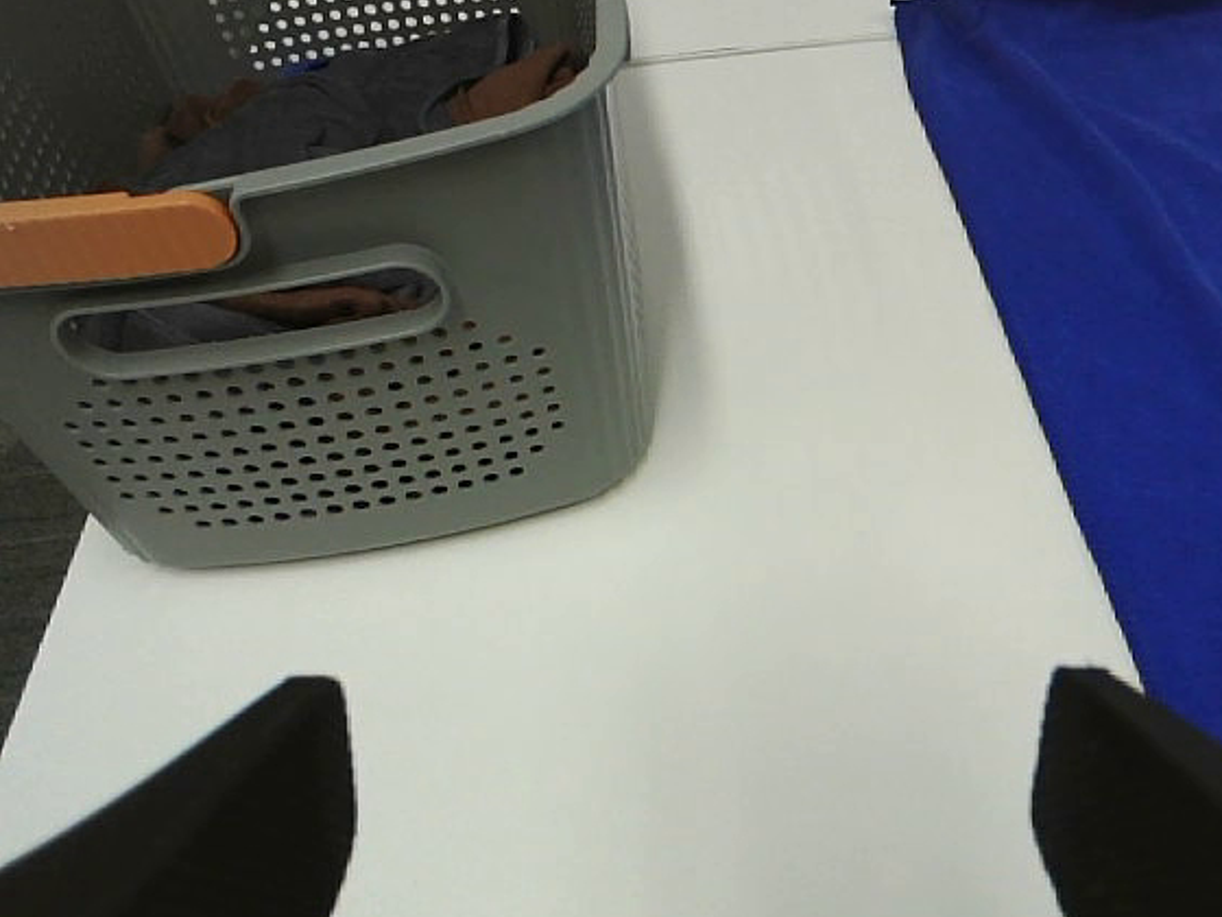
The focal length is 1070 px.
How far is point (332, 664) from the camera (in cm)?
42.0
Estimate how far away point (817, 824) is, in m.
0.37
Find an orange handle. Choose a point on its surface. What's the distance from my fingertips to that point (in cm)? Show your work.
Where the fingertips would meet: at (691, 748), depth ≈ 12.1 cm
Orange handle: at (108, 236), depth ≈ 30.2 cm
Forward = object depth - fingertip depth = 30.2 - 12.1 = 18.1 cm
Right of the fingertips ≈ -16.2 cm
Down from the fingertips ≈ -9.5 cm
Total distance = √(forward² + right² + down²) = √(18.1² + (-16.2)² + (-9.5)²) = 26.1 cm
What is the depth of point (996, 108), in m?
0.63
